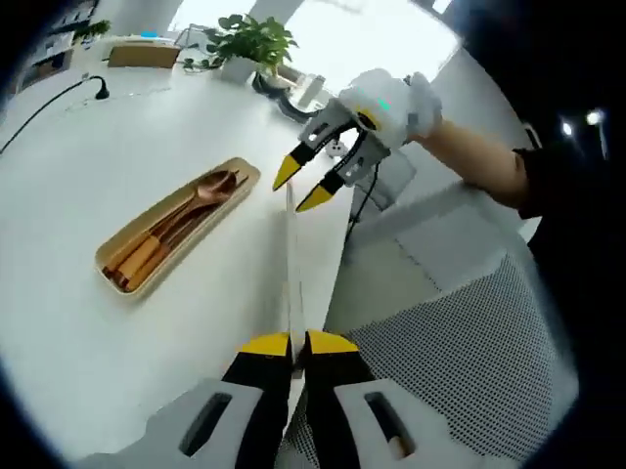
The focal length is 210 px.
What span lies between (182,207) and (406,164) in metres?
1.625

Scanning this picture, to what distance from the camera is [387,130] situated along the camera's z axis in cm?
14.8

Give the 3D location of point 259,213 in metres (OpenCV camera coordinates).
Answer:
(-0.059, -0.031, 0.265)

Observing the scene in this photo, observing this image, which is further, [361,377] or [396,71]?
[396,71]

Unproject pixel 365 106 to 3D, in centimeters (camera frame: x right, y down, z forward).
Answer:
(4.9, -10.7, 14.0)

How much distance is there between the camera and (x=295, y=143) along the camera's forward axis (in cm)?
51.1

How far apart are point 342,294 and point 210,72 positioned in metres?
1.015

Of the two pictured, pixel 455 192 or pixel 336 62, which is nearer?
pixel 455 192

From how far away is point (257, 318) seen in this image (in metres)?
0.178

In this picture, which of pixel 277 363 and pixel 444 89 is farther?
pixel 444 89

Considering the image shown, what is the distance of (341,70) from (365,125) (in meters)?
2.548

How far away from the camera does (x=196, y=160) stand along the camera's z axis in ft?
0.837

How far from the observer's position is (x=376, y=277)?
30.7 centimetres

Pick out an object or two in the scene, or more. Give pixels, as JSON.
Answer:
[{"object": "plant", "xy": [250, 39]}, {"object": "dark sleeve", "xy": [540, 179]}]

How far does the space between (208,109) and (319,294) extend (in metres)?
0.461

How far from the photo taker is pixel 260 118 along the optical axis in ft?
1.639

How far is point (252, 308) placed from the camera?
0.181m

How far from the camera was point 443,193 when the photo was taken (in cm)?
27.9
